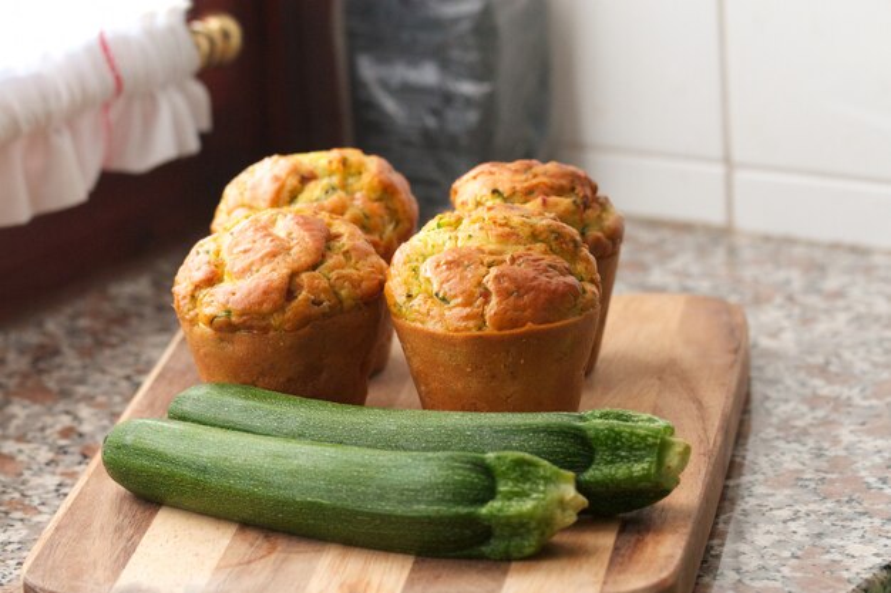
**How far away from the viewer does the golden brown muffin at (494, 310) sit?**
Looks like 77.0 cm.

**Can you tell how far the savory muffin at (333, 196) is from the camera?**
Close to 84.8 cm.

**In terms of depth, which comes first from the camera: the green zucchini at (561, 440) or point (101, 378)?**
The green zucchini at (561, 440) is in front.

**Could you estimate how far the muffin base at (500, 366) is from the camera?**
Close to 78.3 cm.

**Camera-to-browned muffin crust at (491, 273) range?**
That's 77.4 cm.

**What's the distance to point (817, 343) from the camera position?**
That's 94.3 cm.

